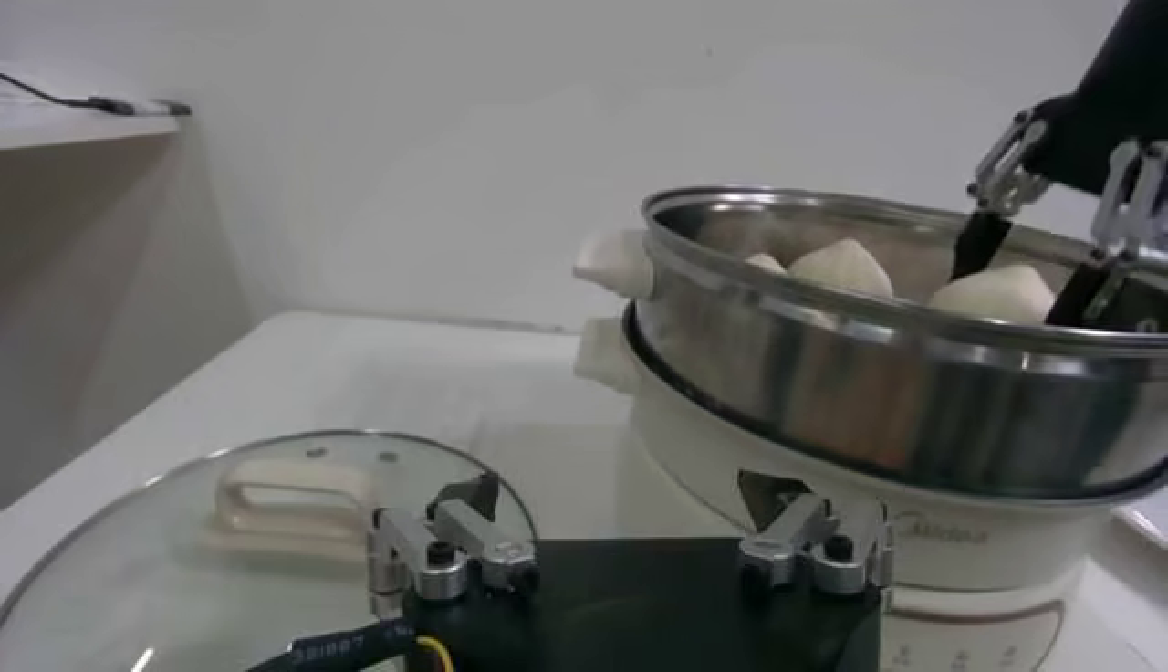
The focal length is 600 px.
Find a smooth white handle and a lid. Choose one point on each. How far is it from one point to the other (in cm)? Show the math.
Smooth white handle: pixel (614, 265), depth ≈ 32.7 cm
Lid: pixel (212, 568), depth ≈ 35.4 cm
Gap in the image plane ≈ 29.6 cm
Depth gap = 35.4 − 32.7 = 2.7 cm
Straight-line distance = √(gap in the image plane² + depth gap²) = √(29.6² + 2.7²) = 29.7 cm
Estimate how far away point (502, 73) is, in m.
0.614
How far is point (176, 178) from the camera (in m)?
0.661
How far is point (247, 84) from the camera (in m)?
0.624
